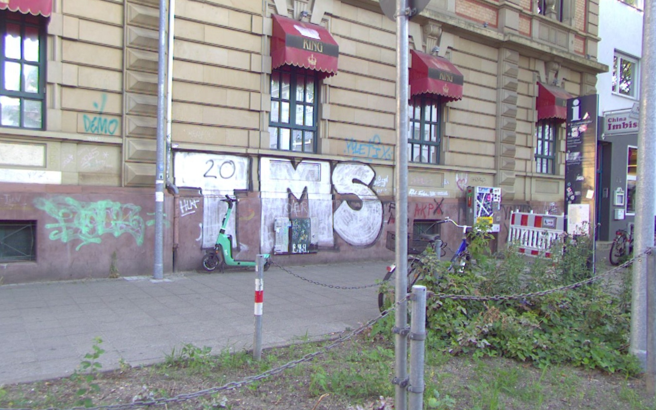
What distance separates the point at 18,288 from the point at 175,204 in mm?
2540

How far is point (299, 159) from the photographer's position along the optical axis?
368 inches

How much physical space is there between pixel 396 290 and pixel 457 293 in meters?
0.66

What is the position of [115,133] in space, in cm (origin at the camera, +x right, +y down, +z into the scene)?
(-317, -103, 708)

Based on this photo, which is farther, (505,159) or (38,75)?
(505,159)

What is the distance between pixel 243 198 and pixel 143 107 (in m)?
2.18

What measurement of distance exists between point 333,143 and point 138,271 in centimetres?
442

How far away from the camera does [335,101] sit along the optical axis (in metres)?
9.73

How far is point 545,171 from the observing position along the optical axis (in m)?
14.1

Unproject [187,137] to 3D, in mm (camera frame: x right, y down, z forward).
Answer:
(-2292, -1051, 7843)

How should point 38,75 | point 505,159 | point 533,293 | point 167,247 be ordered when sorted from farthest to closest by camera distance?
point 505,159, point 167,247, point 38,75, point 533,293

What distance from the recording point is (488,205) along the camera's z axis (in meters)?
12.2

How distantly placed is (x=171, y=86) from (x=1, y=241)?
3305 millimetres

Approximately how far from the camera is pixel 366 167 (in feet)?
33.9

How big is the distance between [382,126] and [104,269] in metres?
6.21

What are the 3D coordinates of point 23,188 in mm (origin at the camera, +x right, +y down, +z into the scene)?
(-4060, -209, 6212)

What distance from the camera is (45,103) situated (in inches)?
256

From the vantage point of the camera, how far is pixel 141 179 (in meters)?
7.26

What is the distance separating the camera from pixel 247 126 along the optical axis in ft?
28.0

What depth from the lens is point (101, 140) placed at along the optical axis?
7.03 meters

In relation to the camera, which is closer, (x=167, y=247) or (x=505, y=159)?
(x=167, y=247)

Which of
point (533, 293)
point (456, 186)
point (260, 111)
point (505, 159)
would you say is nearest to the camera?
point (533, 293)
